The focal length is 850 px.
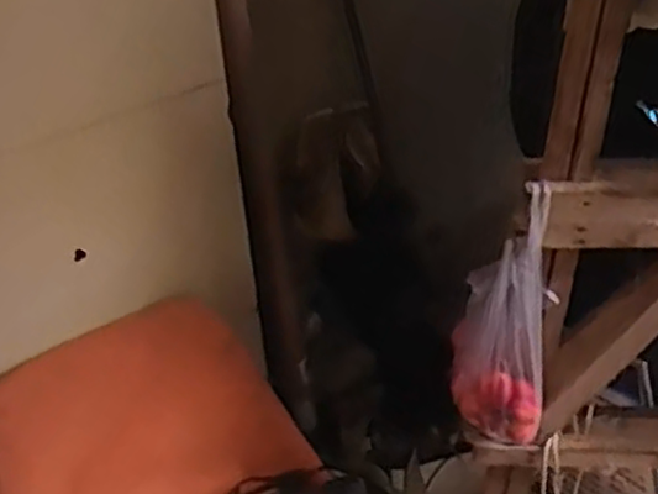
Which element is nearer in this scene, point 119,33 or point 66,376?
point 119,33

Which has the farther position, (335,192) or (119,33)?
(335,192)

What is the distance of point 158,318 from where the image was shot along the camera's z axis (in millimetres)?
1311

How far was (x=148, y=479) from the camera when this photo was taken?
1.299 m

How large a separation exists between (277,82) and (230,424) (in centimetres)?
55.6

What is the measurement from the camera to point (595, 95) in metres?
1.002

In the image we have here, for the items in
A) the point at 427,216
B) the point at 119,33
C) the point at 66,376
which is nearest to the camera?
the point at 119,33

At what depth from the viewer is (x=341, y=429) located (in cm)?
187.0

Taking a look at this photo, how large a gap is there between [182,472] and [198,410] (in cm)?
9.6

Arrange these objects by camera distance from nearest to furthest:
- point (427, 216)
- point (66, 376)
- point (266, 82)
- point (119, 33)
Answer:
point (119, 33), point (66, 376), point (266, 82), point (427, 216)

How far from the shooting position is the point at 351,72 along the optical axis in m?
1.471

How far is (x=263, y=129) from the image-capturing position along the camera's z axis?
140.2 cm

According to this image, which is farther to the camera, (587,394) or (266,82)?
(266,82)

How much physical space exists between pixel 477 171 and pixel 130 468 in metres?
0.851

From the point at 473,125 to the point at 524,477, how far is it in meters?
0.660

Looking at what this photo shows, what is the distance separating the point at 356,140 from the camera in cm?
142.7

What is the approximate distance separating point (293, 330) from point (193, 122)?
1.756ft

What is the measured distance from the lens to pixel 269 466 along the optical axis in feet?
4.500

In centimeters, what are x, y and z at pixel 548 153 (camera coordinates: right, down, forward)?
(27.3, -11.6, 105.4)

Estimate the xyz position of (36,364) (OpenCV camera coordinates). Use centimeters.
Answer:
(-41.6, 16.8, 122.2)

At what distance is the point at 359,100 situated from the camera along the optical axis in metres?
1.503

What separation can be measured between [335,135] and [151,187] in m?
0.375

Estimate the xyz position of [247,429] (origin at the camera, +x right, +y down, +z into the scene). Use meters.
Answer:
(-0.130, 0.290, 1.361)
